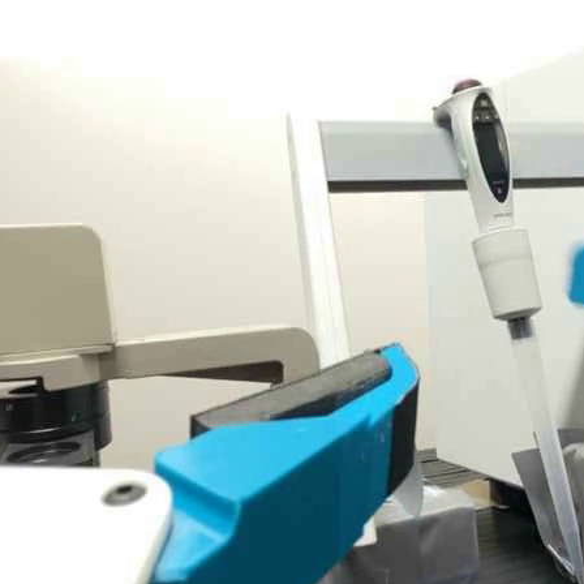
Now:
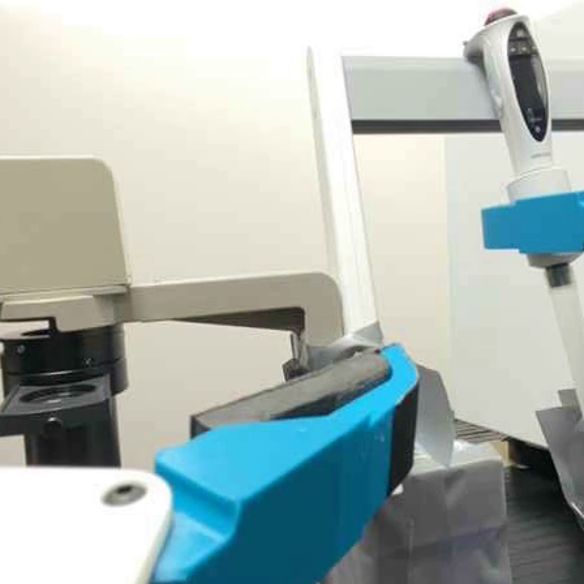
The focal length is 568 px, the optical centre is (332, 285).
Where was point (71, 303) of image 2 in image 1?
[58, 362]
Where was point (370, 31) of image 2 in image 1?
[353, 80]
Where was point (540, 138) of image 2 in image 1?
[501, 199]
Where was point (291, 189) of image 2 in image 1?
[276, 230]
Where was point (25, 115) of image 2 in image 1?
[15, 160]
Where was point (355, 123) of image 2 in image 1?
[331, 183]
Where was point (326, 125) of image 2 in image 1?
[304, 186]
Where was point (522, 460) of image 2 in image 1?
[502, 501]
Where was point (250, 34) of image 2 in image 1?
[237, 83]
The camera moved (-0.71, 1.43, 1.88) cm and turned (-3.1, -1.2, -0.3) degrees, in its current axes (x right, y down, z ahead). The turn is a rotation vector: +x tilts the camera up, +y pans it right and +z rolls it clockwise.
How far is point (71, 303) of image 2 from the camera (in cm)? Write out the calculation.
In image 1: (58, 362)
Lens distortion: small
Corrected for the turn = (58, 362) rotated by (3.1, 1.2, 0.3) degrees = (74, 329)
Parallax in y = 329 - 303 = 26 px
Pixels from centre = 329 - 285 = 44 px
Depth = (focal length * move down - pixels from centre * move ahead) / parallax = (568 * 1.43 - 44 * 1.88) / 26 = (812.24 - 82.72) / 26 = 729.52 / 26 = 28.1 cm
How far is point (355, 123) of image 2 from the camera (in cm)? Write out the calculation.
In image 1: (331, 183)
Lens distortion: small
Corrected for the turn = (331, 183) rotated by (3.1, 1.2, 0.3) degrees = (344, 151)
Parallax in y = 151 - 123 = 28 px
Pixels from centre = 151 - 285 = -134 px
Depth = (focal length * move down - pixels from centre * move ahead) / parallax = (568 * 1.43 - (-134) * 1.88) / 28 = (812.24 - (-251.92)) / 28 = 1064.16 / 28 = 38.0 cm
